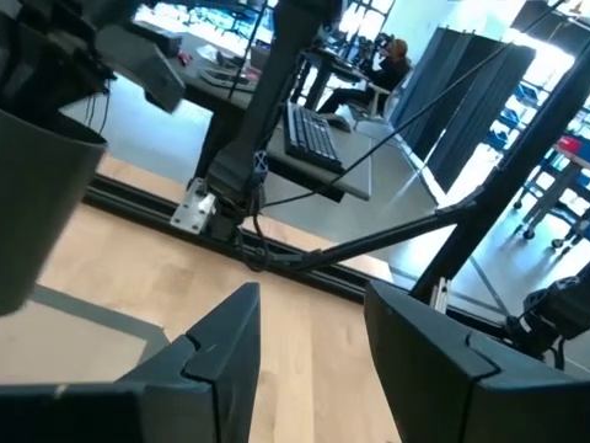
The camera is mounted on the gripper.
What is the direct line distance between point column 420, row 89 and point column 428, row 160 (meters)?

0.91 m

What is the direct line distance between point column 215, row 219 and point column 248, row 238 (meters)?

0.07 m

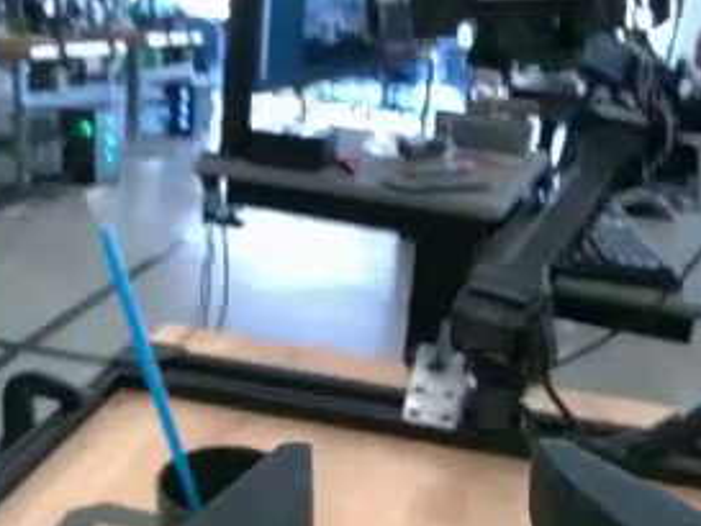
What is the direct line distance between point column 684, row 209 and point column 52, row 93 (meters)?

4.50 m

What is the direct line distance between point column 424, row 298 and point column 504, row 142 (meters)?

0.44 m

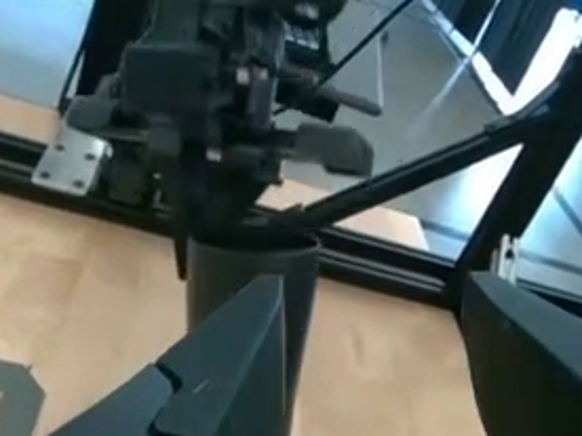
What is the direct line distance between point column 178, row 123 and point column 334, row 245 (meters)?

0.39 m

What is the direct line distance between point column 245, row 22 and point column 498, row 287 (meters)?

0.28 m

